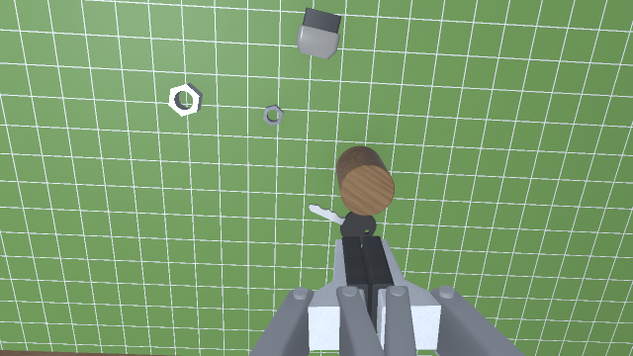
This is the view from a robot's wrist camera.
The fingertips lie closer to one of the spot at <10, 132> and the nut located at <271, 121>: the nut located at <271, 121>.
Measured left/right from the fingertips, the spot at <406, 47> sits 0.042 metres right.
Weighing the cylinder against the nut located at <179, 106>, the one closer to the hand is the cylinder.
Pointing the fingers straight at the plug calls for a shift of 0.017 metres left and 0.086 metres up.
